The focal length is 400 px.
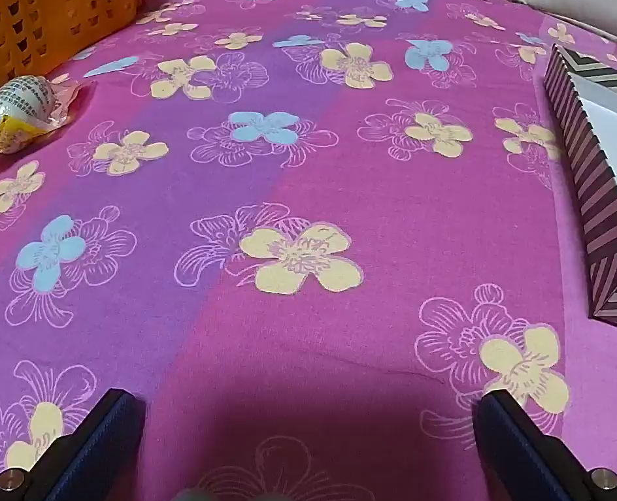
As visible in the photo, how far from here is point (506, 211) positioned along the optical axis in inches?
6.47

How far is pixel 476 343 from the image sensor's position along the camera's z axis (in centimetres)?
12.3

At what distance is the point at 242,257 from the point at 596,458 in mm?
145

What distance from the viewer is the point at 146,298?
0.135m

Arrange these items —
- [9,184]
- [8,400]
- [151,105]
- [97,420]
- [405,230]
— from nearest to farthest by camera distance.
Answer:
[97,420], [8,400], [405,230], [9,184], [151,105]

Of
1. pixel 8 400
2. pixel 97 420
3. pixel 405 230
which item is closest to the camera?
pixel 97 420

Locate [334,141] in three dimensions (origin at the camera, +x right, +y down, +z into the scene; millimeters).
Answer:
(13, -54, 194)

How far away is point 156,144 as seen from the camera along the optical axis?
0.641 ft

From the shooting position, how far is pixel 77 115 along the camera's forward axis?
22.2cm

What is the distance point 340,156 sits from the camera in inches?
7.33

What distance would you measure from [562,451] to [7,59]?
40.2cm

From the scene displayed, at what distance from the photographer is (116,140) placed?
200 mm

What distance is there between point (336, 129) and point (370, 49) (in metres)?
0.083

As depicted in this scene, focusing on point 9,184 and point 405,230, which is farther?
point 9,184

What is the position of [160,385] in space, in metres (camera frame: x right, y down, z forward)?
(-0.046, 0.041, 0.114)

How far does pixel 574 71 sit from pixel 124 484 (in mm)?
363

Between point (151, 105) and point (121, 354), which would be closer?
point (121, 354)

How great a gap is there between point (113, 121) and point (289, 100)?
0.348ft

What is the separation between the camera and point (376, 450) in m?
0.102

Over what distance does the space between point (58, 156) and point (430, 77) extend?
0.238 metres

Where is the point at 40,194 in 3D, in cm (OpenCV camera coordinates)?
(-13.8, -3.1, 17.4)

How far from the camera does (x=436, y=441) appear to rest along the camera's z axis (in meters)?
0.103

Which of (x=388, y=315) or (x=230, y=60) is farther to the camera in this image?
(x=230, y=60)
